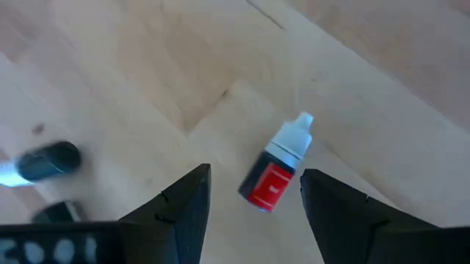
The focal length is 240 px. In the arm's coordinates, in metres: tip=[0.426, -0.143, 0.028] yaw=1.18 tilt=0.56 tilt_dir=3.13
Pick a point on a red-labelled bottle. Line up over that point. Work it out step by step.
Red-labelled bottle: pixel (263, 186)
Where the gripper would land: (259, 175)
Error right in the image ~ 0.002 m
Error up in the image ~ -0.005 m
Image right, in the arm's axes = (cos(yaw), sin(yaw)) = (cos(1.18), sin(1.18)) = (0.381, 0.925)
Image up, in the arm's axes = (-sin(yaw), cos(yaw)) = (-0.925, 0.381)
Move = error right * image right + error up * image up = 0.002 * (0.381, 0.925) + (-0.005) * (-0.925, 0.381) = (0.005, 0.000) m
Target = tip + move = (0.426, -0.143) + (0.005, 0.000) = (0.431, -0.143) m
Distance to move = sqrt(0.005**2 + 0.000**2) = 0.005 m
Lined up before moving (within 0.02 m)? 0.005 < 0.02, so yes
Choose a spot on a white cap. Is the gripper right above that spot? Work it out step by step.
White cap: pixel (292, 138)
Where the gripper would land: (259, 175)
Error right in the image ~ 0.016 m
Error up in the image ~ 0.017 m
Image right, in the arm's axes = (cos(yaw), sin(yaw)) = (cos(1.18), sin(1.18)) = (0.381, 0.925)
Image up, in the arm's axes = (-sin(yaw), cos(yaw)) = (-0.925, 0.381)
Move = error right * image right + error up * image up = 0.016 * (0.381, 0.925) + 0.017 * (-0.925, 0.381) = (-0.010, 0.021) m
Target = tip + move = (0.426, -0.143) + (-0.010, 0.021) = (0.416, -0.122) m
Distance to move = sqrt((-0.010)**2 + 0.021**2) = 0.023 m
Lined up (within 0.02 m)? 0.023 >= 0.02, so no
